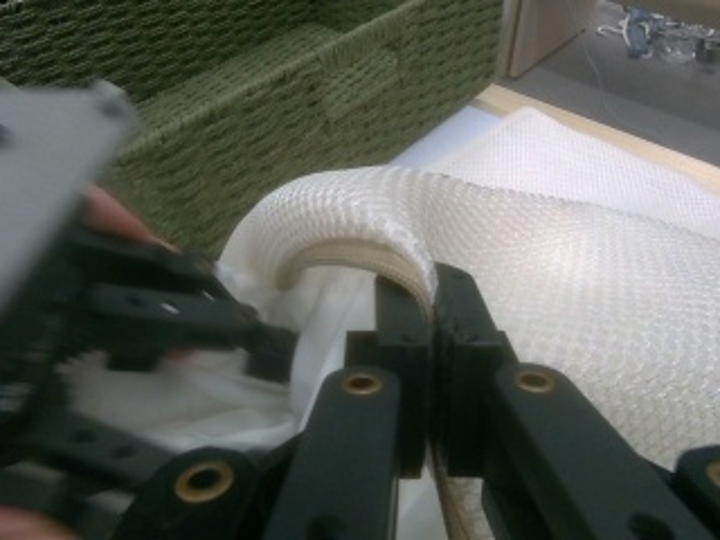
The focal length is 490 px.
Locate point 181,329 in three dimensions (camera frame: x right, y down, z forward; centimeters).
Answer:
(-5.3, 1.8, 14.7)

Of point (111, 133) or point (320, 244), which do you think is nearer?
point (111, 133)

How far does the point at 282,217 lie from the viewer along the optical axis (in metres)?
0.140

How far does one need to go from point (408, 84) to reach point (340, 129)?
7.9cm

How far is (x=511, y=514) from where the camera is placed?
67 millimetres

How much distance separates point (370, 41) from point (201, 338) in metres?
0.270

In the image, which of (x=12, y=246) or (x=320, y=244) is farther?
(x=320, y=244)

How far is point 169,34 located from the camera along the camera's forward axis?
486mm

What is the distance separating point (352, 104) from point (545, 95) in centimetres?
162.9

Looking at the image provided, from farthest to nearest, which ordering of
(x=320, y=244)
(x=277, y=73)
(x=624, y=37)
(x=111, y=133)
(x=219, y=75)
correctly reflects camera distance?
(x=624, y=37), (x=219, y=75), (x=277, y=73), (x=320, y=244), (x=111, y=133)

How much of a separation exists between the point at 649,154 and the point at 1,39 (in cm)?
55.0

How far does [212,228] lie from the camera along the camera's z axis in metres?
0.314

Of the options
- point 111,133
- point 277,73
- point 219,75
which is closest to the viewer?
point 111,133

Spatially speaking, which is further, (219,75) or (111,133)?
(219,75)

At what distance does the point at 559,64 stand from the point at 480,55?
1682 mm

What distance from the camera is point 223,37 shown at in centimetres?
53.0

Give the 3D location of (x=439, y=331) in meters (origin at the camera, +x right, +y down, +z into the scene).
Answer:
(0.014, 0.011, 0.084)

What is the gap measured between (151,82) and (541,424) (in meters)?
0.534

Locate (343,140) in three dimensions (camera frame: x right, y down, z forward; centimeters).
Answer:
(-1.2, -9.7, 36.6)

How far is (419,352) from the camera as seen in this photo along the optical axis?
0.079 meters

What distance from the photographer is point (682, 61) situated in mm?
1867

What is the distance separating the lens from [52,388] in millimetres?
123

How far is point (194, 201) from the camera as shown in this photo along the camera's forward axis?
295 mm
